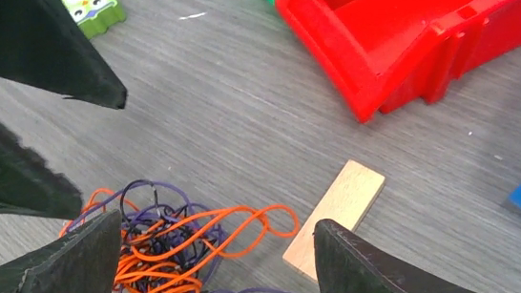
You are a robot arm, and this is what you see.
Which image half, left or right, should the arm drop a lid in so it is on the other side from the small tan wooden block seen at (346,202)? Left.
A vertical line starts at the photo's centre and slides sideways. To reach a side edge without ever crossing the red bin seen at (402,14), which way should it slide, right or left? Left.
